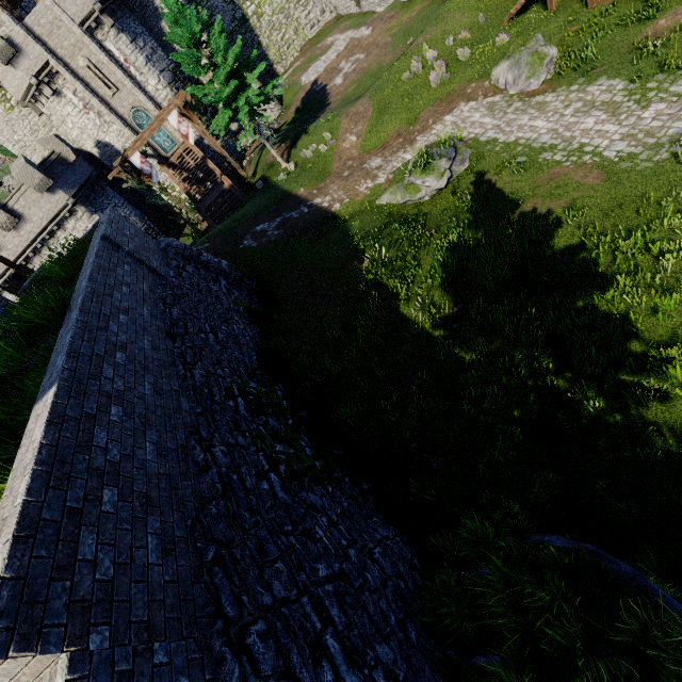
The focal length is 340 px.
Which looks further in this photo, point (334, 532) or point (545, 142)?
point (545, 142)

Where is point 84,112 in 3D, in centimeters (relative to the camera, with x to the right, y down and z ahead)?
(-2095, -1868, 2788)

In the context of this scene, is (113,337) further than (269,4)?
No

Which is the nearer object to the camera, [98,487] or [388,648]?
[98,487]

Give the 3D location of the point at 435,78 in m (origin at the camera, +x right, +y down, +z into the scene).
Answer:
(5.28, -14.72, 19.11)

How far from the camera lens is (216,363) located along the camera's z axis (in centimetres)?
882

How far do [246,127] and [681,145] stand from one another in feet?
73.2

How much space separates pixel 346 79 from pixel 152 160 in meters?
18.9

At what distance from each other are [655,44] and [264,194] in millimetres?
19500

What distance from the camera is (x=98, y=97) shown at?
27500mm

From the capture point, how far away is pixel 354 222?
54.8 ft

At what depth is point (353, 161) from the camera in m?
20.6

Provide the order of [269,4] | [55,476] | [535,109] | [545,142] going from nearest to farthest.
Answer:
[55,476]
[545,142]
[535,109]
[269,4]

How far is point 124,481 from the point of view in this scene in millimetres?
4375

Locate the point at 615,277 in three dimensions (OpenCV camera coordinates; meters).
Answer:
(7.24, -1.67, 9.00)

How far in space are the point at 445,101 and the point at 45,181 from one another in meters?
28.5

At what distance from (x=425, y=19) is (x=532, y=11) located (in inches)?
462

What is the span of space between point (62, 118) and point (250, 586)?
39031 mm

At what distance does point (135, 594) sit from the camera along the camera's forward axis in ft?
11.5

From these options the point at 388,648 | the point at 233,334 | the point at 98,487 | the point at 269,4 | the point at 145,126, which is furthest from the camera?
the point at 269,4

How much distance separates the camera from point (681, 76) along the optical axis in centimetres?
1094

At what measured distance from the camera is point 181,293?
35.4ft

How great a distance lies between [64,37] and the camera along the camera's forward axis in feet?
83.1
